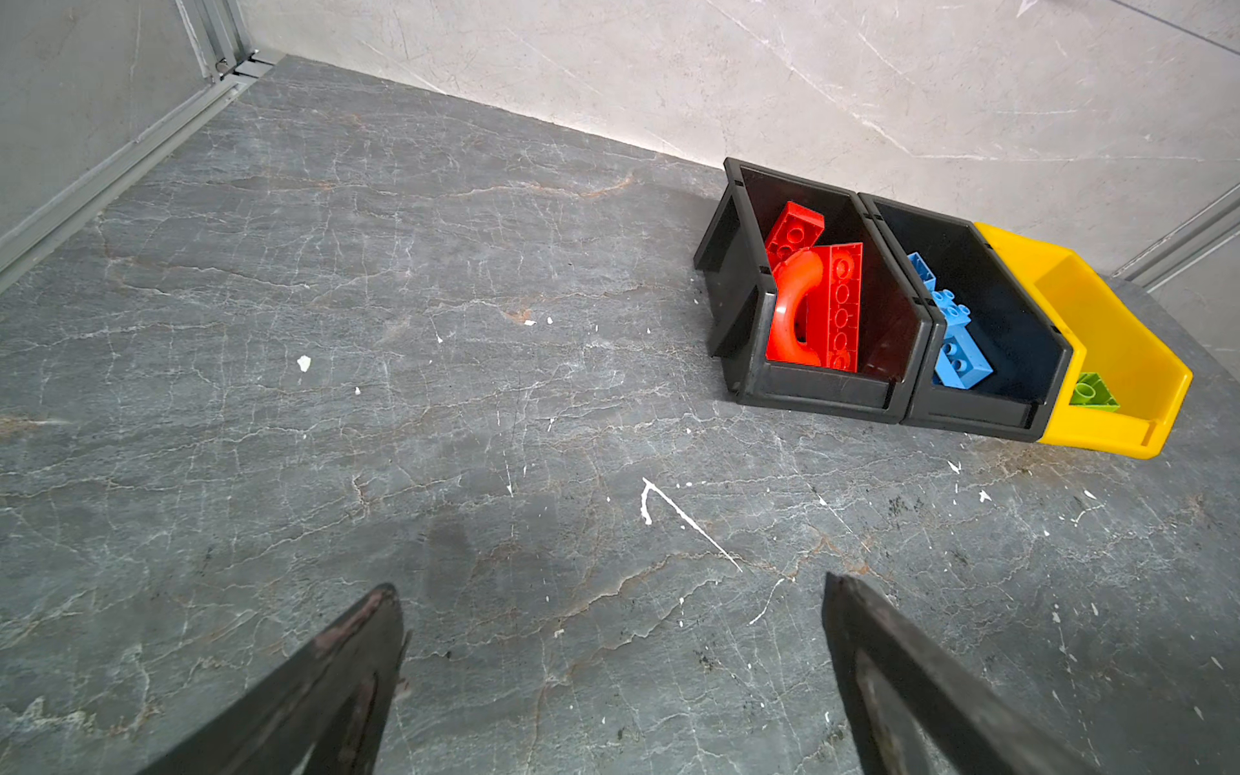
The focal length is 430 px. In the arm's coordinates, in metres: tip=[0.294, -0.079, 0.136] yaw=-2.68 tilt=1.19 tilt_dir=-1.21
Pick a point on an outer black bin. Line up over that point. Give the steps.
Outer black bin: pixel (872, 394)
Spot straight below the gripper: (548, 694)
Error right in the picture ≈ 0.194 m
Error up in the picture ≈ 0.149 m
Picture right, in the arm's axes = (cos(yaw), sin(yaw)) = (cos(-2.68), sin(-2.68)) = (-0.895, -0.445)
Picture up, in the arm's axes = (-sin(yaw), cos(yaw)) = (0.445, -0.895)
Move = error right × picture right + error up × picture up = 0.194 × (-0.895, -0.445) + 0.149 × (0.445, -0.895) = (-0.107, -0.220) m
Target = tip + move = (0.294, -0.079) + (-0.107, -0.220) = (0.187, -0.299) m
Length of the move = √((-0.107)² + (-0.220)²) = 0.245 m
Lined up before moving (within 0.02 m)? 0.245 ≥ 0.02, so no
